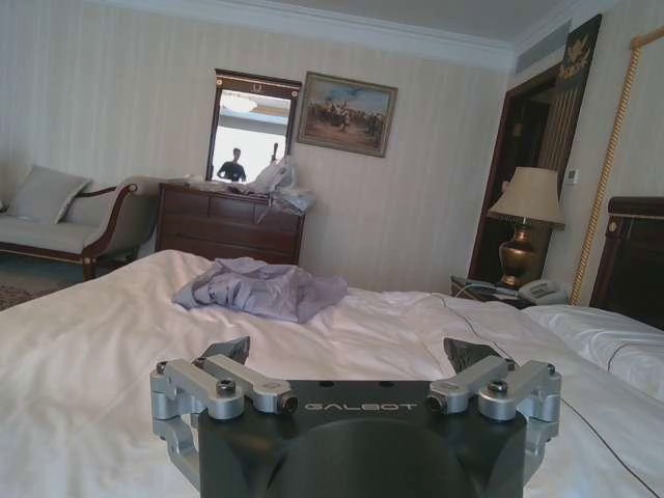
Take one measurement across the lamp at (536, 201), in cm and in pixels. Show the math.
Actual size ≈ 56.6 cm
Edge pixels: (500, 256), (556, 172)
Size in pixels = √((556 − 500)² + (256 − 172)²) = 101 px
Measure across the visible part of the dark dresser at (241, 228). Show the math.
Actual size ≈ 113.7 cm
Edge pixels: (158, 216), (301, 237)
Size in pixels = √((301 − 158)² + (237 − 216)²) = 145 px
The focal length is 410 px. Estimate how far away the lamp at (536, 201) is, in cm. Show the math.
Depth = focal length × actual size / size in pixels = 410 × 56.6 / 101 = 229.8 cm
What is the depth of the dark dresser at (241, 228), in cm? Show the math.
Depth = focal length × actual size / size in pixels = 410 × 113.7 / 145 = 321.5 cm
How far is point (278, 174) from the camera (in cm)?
318.6
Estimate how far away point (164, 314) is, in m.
1.061
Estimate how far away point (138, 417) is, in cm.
62.5
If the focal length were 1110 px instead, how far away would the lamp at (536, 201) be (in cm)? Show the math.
Depth = focal length × actual size / size in pixels = 1110 × 56.6 / 101 = 622.0 cm
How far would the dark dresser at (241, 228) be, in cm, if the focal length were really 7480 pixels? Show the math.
Depth = focal length × actual size / size in pixels = 7480 × 113.7 / 145 = 5865.4 cm
